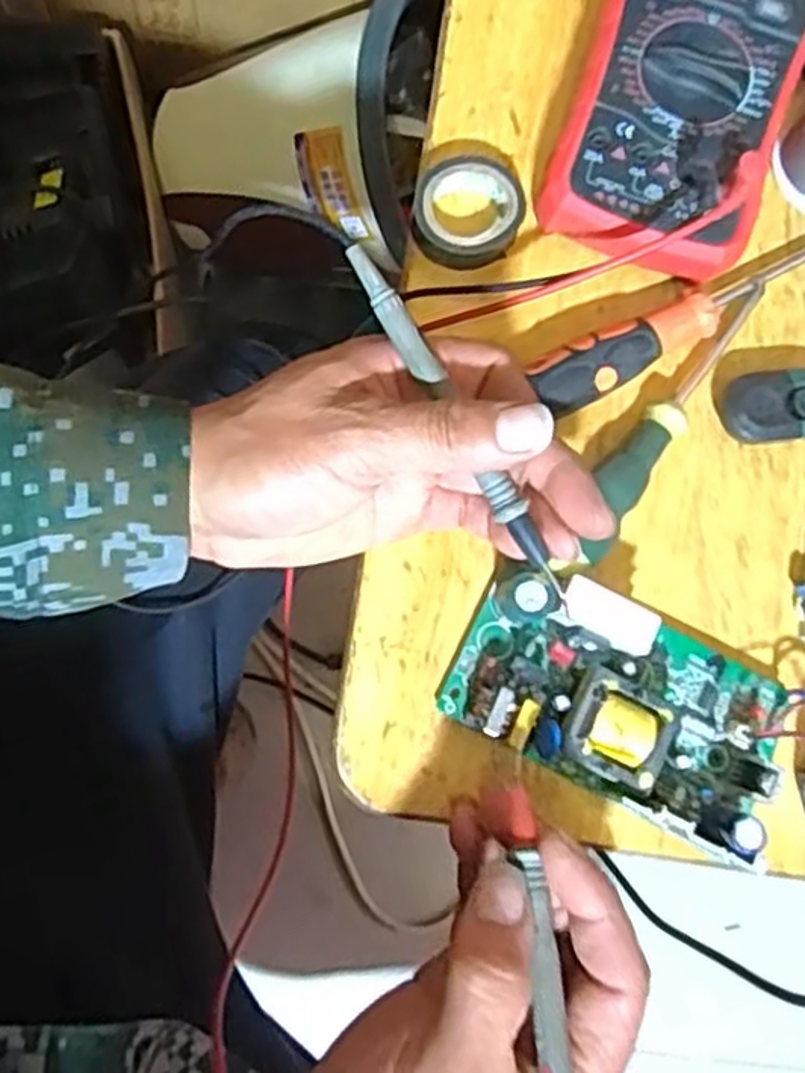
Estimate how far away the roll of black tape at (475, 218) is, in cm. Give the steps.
Edges: (469, 150), (469, 269)
True size across the line of sight ~ 5.2 cm
Size in pixels = 269 - 150 = 119 px
Focal length ~ 930 px
Distance = focal length * true size / size in pixels = 930 * 5.2 / 119 = 40.6 cm
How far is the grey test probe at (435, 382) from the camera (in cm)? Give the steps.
Edges: (346, 244), (562, 593)
True size across the line of sight ~ 14.2 cm
Size in pixels = sqrt((562 - 346)**2 + (593 - 244)**2) = 410 px
Distance = focal length * true size / size in pixels = 930 * 14.2 / 410 = 32.2 cm
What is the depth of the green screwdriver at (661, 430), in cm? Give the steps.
Edges: (756, 284), (585, 561)
True size across the line of sight ~ 13.4 cm
Size in pixels = sqrt((756 - 585)**2 + (561 - 284)**2) = 326 px
Distance = focal length * true size / size in pixels = 930 * 13.4 / 326 = 38.2 cm
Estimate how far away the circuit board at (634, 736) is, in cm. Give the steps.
Edges: (469, 622), (779, 786)
True size across the line of sight ~ 13.1 cm
Size in pixels = sqrt((779 - 469)**2 + (786 - 622)**2) = 351 px
Distance = focal length * true size / size in pixels = 930 * 13.1 / 351 = 34.7 cm
